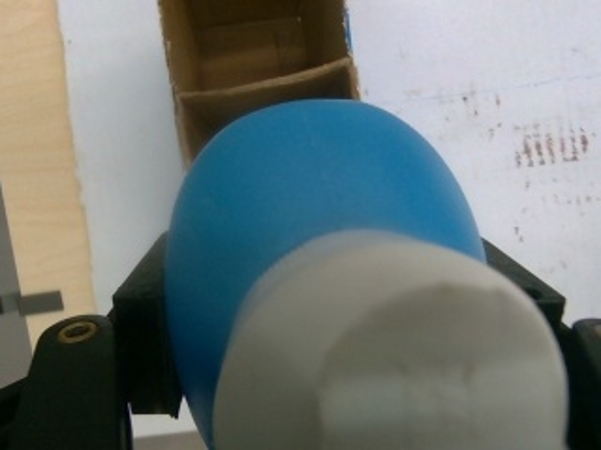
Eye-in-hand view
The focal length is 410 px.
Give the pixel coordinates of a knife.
knife not visible
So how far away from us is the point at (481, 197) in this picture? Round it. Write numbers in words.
forty centimetres
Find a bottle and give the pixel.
(322, 216)
